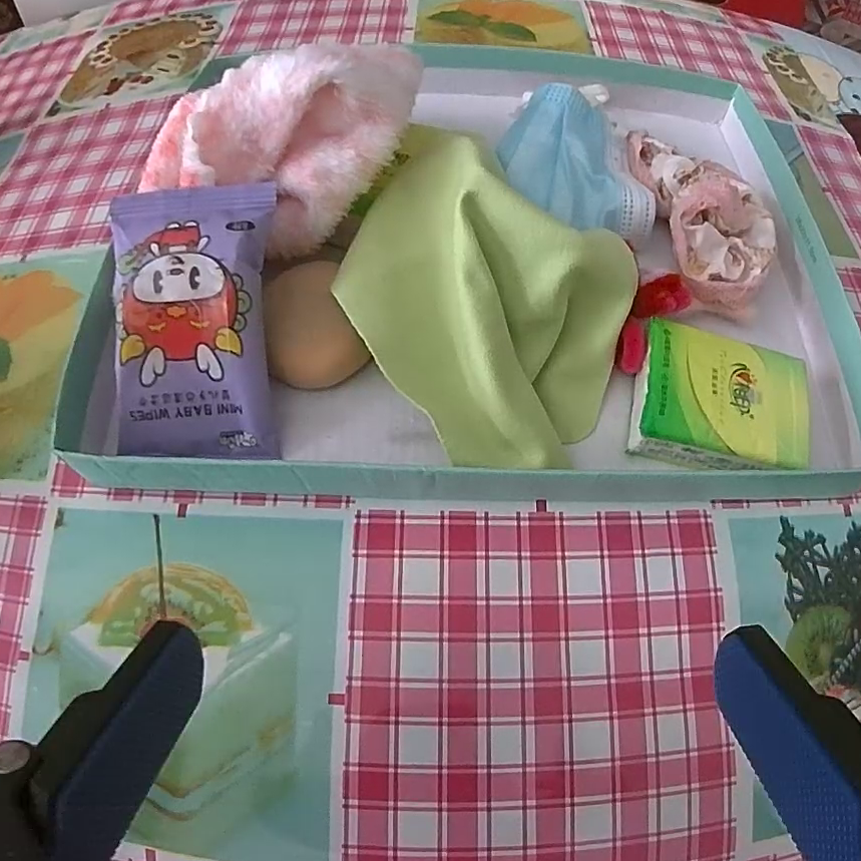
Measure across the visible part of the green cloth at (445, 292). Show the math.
Physical size ~ 10.1 cm
Opposite edges: (351, 245), (609, 373)
Apparent size = sqrt((609 - 351)**2 + (373 - 245)**2) = 288 px
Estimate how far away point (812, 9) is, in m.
0.469
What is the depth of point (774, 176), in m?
0.253
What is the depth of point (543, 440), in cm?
19.3
